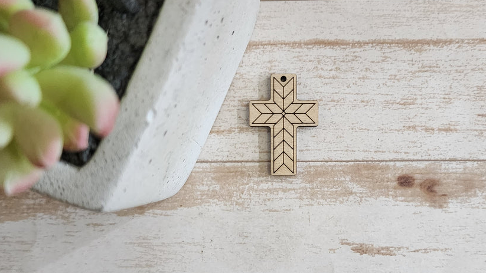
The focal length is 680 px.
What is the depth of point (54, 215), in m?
0.28
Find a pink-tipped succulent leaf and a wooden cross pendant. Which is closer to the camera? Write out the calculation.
Pink-tipped succulent leaf: pixel (81, 96), depth ≈ 16.7 cm
Wooden cross pendant: pixel (283, 121), depth ≈ 27.5 cm
Comparison: 16.7 < 27.5
Closer: pink-tipped succulent leaf
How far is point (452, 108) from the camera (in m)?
0.28
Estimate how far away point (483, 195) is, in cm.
28.0
